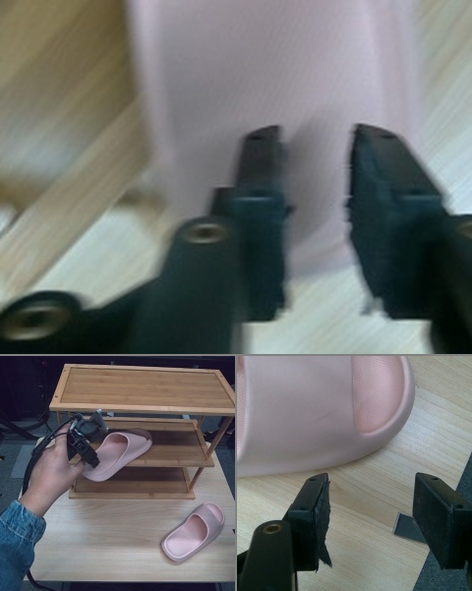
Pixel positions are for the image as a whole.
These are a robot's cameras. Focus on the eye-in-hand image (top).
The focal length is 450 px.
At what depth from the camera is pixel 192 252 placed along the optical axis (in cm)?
7.5

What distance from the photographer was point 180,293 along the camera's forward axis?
66 mm

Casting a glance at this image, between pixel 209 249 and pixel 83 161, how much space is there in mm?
115

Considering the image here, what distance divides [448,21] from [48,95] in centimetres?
30.0

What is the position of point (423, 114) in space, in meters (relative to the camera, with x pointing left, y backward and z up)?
(-0.148, -0.338, 0.050)

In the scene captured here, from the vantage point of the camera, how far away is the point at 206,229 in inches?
3.22

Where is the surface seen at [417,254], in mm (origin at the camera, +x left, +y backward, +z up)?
(-34, -81, -15)

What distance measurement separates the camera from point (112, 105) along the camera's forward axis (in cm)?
17.8

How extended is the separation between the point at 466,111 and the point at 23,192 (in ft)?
1.009

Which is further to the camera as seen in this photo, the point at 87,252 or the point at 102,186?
the point at 87,252

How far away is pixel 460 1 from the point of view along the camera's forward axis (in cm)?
33.6

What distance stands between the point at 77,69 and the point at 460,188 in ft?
0.933

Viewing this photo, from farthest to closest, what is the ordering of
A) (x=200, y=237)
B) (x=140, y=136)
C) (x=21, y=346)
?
(x=140, y=136), (x=200, y=237), (x=21, y=346)

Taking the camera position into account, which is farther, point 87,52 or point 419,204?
point 87,52

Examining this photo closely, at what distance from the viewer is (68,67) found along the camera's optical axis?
0.597 feet

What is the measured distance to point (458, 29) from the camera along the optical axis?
33.6 centimetres

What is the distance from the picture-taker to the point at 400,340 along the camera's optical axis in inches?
13.16
